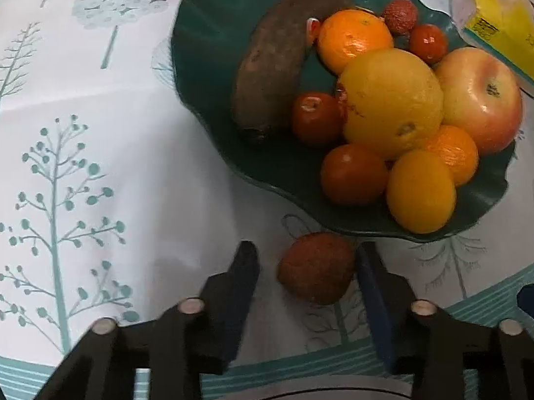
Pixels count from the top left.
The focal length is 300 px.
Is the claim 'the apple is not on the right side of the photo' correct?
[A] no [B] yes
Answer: A
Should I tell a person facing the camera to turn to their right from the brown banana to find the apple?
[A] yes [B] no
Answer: B
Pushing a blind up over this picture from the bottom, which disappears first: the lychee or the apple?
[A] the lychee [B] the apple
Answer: A
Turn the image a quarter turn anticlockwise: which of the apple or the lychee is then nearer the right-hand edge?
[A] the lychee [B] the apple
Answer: A
